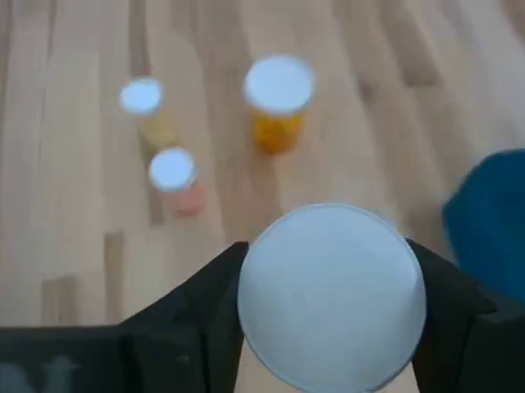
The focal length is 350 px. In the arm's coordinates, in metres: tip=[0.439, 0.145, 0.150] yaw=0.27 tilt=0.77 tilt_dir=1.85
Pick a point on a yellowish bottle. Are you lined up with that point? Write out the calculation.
Yellowish bottle: at (141, 93)
Going straight down, the gripper lands at: (313, 257)
Gap right in the image ≈ -0.102 m
Gap up in the image ≈ 0.128 m
Image right, in the arm's axes = (cos(yaw), sin(yaw)) = (cos(0.27), sin(0.27)) = (0.964, 0.267)
Image up, in the arm's axes = (-sin(yaw), cos(yaw)) = (-0.267, 0.964)
Move = gap right × image right + gap up × image up = -0.102 × (0.964, 0.267) + 0.128 × (-0.267, 0.964) = (-0.133, 0.096) m
Target = tip + move = (0.439, 0.145) + (-0.133, 0.096) = (0.306, 0.241) m
Distance to move = √((-0.133)² + 0.096²) = 0.164 m
Lined up (within 0.02 m)? 0.164 ≥ 0.02, so no
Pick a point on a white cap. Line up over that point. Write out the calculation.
White cap: at (280, 80)
Going straight down, the gripper lands at: (313, 257)
Gap right in the image ≈ -0.010 m
Gap up in the image ≈ 0.139 m
Image right, in the arm's axes = (cos(yaw), sin(yaw)) = (cos(0.27), sin(0.27)) = (0.964, 0.267)
Image up, in the arm's axes = (-sin(yaw), cos(yaw)) = (-0.267, 0.964)
Move = gap right × image right + gap up × image up = -0.010 × (0.964, 0.267) + 0.139 × (-0.267, 0.964) = (-0.047, 0.131) m
Target = tip + move = (0.439, 0.145) + (-0.047, 0.131) = (0.392, 0.276) m
Distance to move = √((-0.047)² + 0.131²) = 0.139 m
Lined up to begin with (within 0.02 m)? 0.139 ≥ 0.02, so no
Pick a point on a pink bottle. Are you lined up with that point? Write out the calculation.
Pink bottle: at (173, 168)
Going straight down, the gripper lands at: (313, 257)
Gap right in the image ≈ -0.076 m
Gap up in the image ≈ 0.075 m
Image right, in the arm's axes = (cos(yaw), sin(yaw)) = (cos(0.27), sin(0.27)) = (0.964, 0.267)
Image up, in the arm's axes = (-sin(yaw), cos(yaw)) = (-0.267, 0.964)
Move = gap right × image right + gap up × image up = -0.076 × (0.964, 0.267) + 0.075 × (-0.267, 0.964) = (-0.093, 0.052) m
Target = tip + move = (0.439, 0.145) + (-0.093, 0.052) = (0.346, 0.197) m
Distance to move = √((-0.093)² + 0.052²) = 0.107 m
Lined up (within 0.02 m)? 0.107 ≥ 0.02, so no
